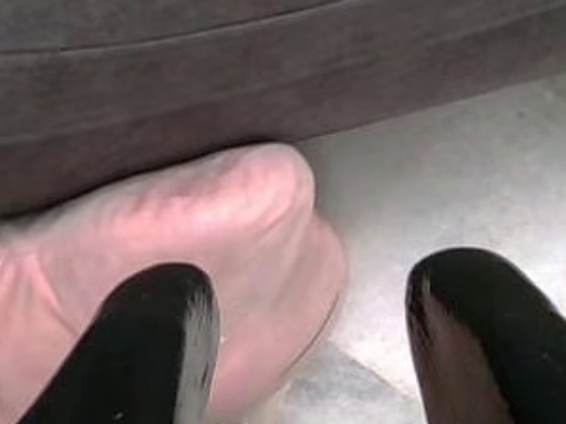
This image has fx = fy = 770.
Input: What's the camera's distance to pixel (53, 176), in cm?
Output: ~33.2 centimeters
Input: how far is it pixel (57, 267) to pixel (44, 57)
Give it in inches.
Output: ~4.6 inches
